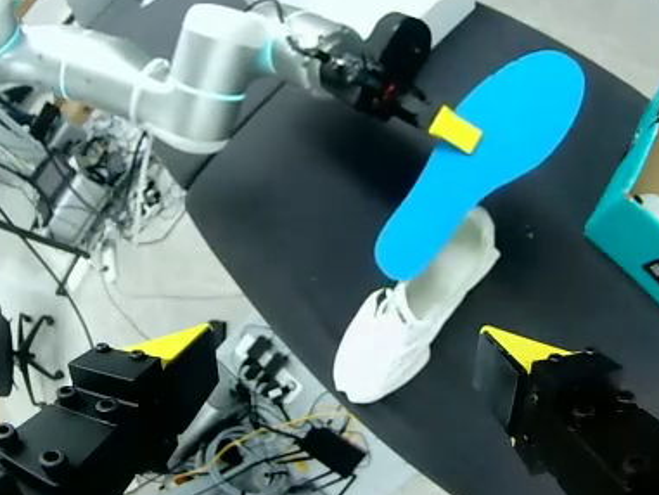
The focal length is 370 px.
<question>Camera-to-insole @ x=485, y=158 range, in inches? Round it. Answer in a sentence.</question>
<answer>The camera is 11 in from the insole @ x=485, y=158.</answer>
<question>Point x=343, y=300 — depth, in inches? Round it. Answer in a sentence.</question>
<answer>Point x=343, y=300 sits about 21 in away.</answer>
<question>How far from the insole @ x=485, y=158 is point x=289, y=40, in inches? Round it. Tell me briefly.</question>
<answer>About 10 in.</answer>
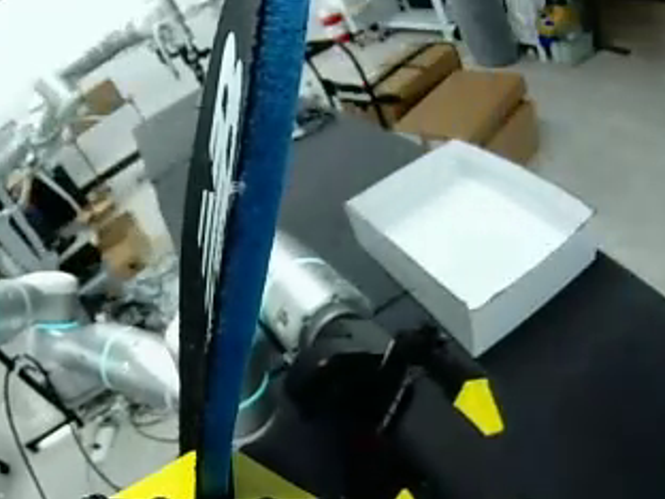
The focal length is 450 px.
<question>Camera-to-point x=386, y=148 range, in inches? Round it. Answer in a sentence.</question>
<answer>The camera is 47 in from point x=386, y=148.</answer>
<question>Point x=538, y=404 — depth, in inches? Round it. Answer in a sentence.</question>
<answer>Point x=538, y=404 sits about 21 in away.</answer>
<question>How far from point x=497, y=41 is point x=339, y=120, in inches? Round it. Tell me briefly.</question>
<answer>About 98 in.</answer>
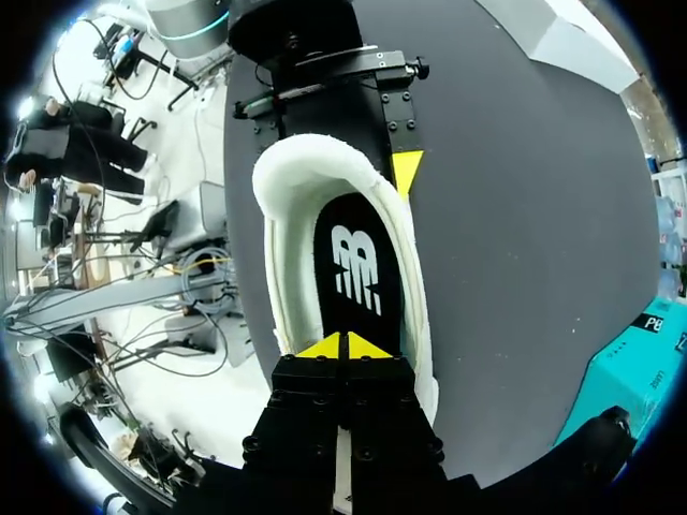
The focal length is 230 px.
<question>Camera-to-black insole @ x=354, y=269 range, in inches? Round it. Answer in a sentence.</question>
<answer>The camera is 6 in from the black insole @ x=354, y=269.</answer>
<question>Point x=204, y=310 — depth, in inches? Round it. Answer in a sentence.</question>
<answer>Point x=204, y=310 sits about 30 in away.</answer>
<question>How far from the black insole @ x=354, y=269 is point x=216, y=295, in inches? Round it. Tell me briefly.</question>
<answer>About 38 in.</answer>
